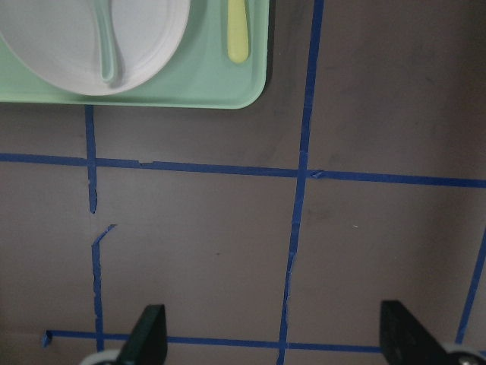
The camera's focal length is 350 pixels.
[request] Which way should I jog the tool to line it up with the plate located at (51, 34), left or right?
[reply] left
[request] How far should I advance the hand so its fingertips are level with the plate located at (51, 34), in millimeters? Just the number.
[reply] 225
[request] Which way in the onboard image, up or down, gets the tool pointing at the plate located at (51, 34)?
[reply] up
